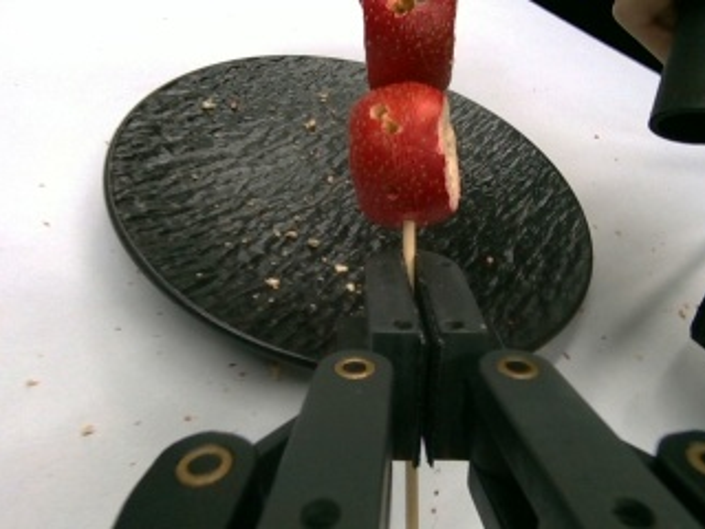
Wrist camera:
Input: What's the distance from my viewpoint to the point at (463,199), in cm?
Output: About 23.3 cm.
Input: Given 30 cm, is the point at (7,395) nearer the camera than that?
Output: Yes.
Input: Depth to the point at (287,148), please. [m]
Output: I'd say 0.232 m.
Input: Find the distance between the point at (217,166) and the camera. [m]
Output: 0.209 m from the camera.
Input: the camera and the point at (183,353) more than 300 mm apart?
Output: No.
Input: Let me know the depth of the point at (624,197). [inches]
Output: I'd estimate 11.2 in.
